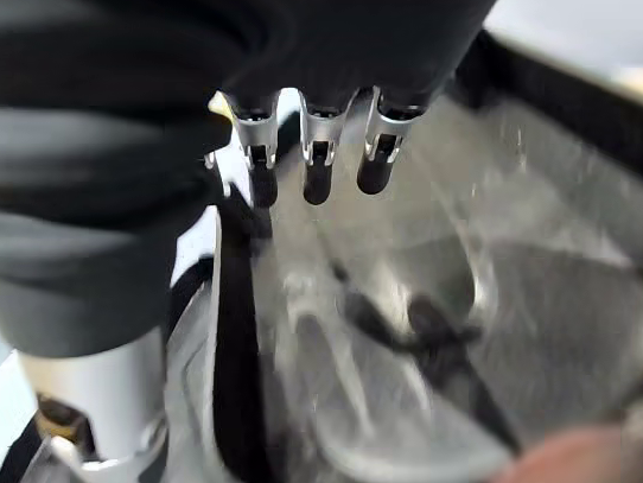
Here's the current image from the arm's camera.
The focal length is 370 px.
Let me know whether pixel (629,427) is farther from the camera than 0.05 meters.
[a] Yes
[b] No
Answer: [a] Yes
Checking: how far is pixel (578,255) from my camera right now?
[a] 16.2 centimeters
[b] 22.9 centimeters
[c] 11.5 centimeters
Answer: [a] 16.2 centimeters
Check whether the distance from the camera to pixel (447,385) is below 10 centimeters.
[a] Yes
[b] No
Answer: [b] No
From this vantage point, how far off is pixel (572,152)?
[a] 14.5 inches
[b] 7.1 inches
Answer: [b] 7.1 inches
